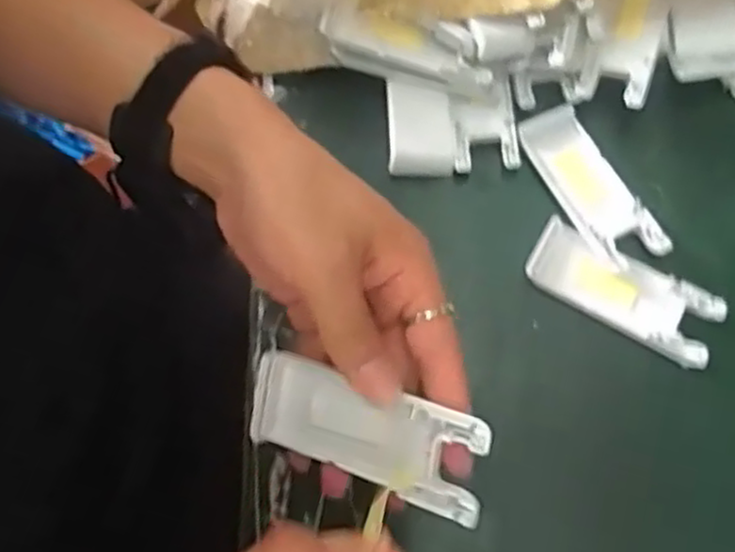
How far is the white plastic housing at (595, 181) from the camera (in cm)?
42.1
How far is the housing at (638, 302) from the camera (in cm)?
40.0
